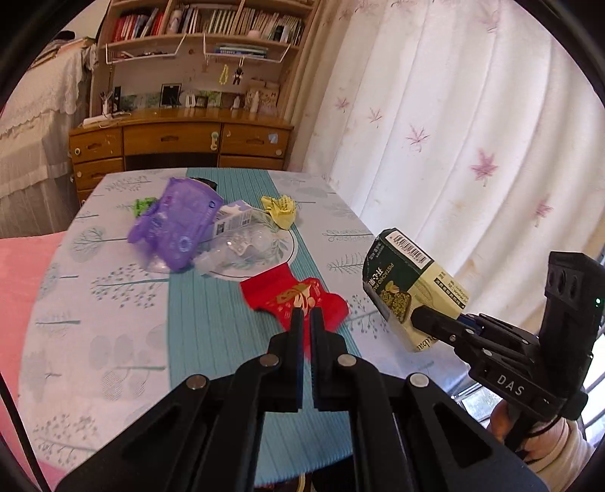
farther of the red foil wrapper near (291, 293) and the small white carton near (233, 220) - The small white carton.
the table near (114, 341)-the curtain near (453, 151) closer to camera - The table.
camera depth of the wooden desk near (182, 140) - 0.874m.
